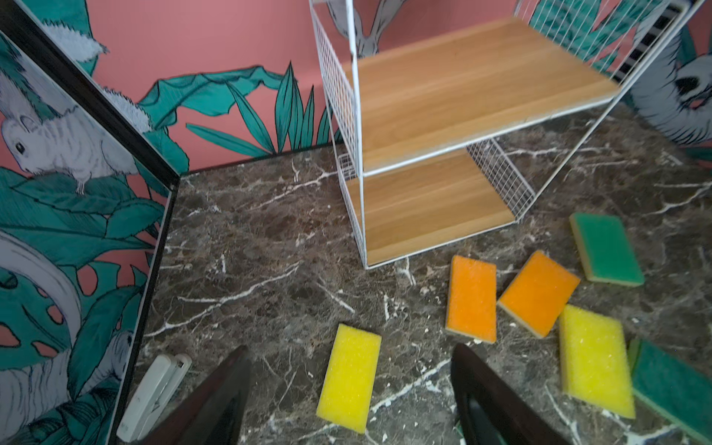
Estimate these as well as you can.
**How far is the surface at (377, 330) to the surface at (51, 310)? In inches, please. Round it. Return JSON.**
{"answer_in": 19}

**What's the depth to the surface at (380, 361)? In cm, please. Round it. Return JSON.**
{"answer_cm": 38}

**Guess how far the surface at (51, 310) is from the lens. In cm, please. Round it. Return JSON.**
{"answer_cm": 36}

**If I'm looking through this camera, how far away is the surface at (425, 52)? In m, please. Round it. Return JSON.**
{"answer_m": 0.35}

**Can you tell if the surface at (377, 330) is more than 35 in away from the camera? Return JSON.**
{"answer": false}

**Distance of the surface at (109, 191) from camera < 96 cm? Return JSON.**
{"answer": true}

